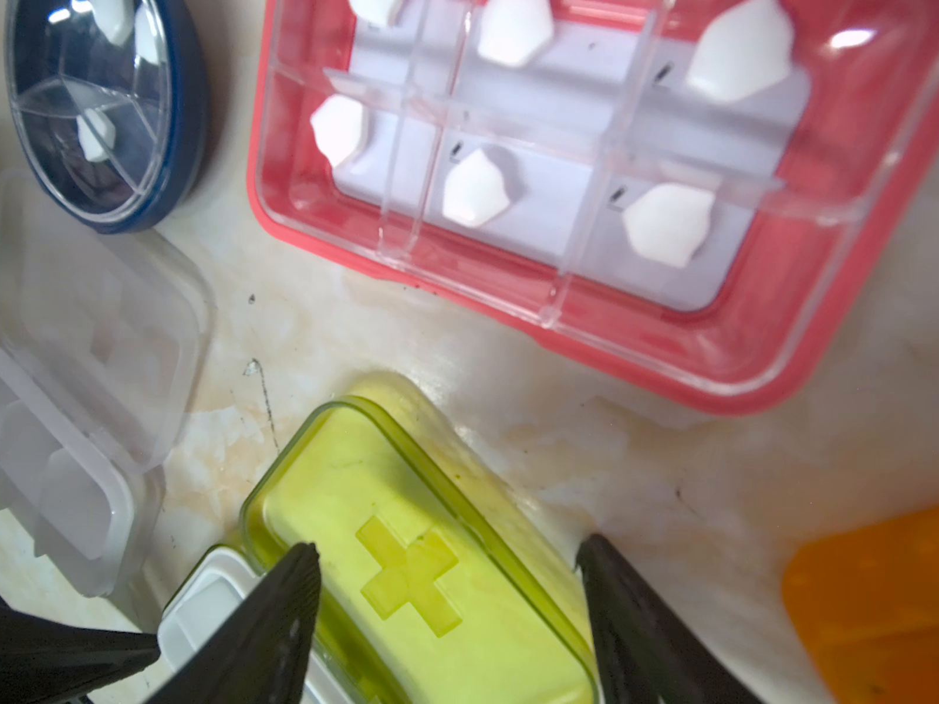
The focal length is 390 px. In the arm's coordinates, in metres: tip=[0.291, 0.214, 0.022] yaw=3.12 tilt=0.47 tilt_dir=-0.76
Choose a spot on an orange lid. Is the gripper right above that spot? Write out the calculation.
Orange lid: pixel (905, 596)
Where the gripper would land: (471, 531)
Error right in the picture ≈ 0.081 m
Error up in the picture ≈ 0.016 m (as if seen from straight overhead; perspective puts the point's pixel below the landing spot)
Picture right, in the arm's axes = (cos(yaw), sin(yaw)) = (cos(3.12), sin(3.12)) = (-1.000, 0.022)
Picture up, in the arm's axes = (-sin(yaw), cos(yaw)) = (-0.022, -1.000)
Move = error right * picture right + error up * picture up = 0.081 * (-1.000, 0.022) + 0.016 * (-0.022, -1.000) = (-0.081, -0.014) m
New position = tip + move = (0.291, 0.214) + (-0.081, -0.014) = (0.210, 0.200) m
Length of the move = sqrt((-0.081)^2 + (-0.014)^2) = 0.082 m
Lined up (within 0.02 m)? 0.082 >= 0.02, so no
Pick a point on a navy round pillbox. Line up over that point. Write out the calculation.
Navy round pillbox: pixel (101, 111)
Where the gripper would land: (471, 531)
Error right in the picture ≈ -0.115 m
Error up in the picture ≈ 0.111 m
Picture right, in the arm's axes = (cos(yaw), sin(yaw)) = (cos(3.12), sin(3.12)) = (-1.000, 0.022)
Picture up, in the arm's axes = (-sin(yaw), cos(yaw)) = (-0.022, -1.000)
Move = error right * picture right + error up * picture up = -0.115 * (-1.000, 0.022) + 0.111 * (-0.022, -1.000) = (0.113, -0.114) m
New position = tip + move = (0.291, 0.214) + (0.113, -0.114) = (0.404, 0.100) m
Length of the move = sqrt(0.113^2 + (-0.114)^2) = 0.161 m
Lined up already (within 0.02 m)? 0.161 >= 0.02, so no
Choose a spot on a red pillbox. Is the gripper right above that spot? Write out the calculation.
Red pillbox: pixel (569, 182)
Where the gripper would land: (471, 531)
Error right in the picture ≈ 0.022 m
Error up in the picture ≈ 0.082 m
Picture right, in the arm's axes = (cos(yaw), sin(yaw)) = (cos(3.12), sin(3.12)) = (-1.000, 0.022)
Picture up, in the arm's axes = (-sin(yaw), cos(yaw)) = (-0.022, -1.000)
Move = error right * picture right + error up * picture up = 0.022 * (-1.000, 0.022) + 0.082 * (-0.022, -1.000) = (-0.024, -0.082) m
New position = tip + move = (0.291, 0.214) + (-0.024, -0.082) = (0.267, 0.132) m
Length of the move = sqrt((-0.024)^2 + (-0.082)^2) = 0.085 m
Lined up (within 0.02 m)? 0.085 >= 0.02, so no
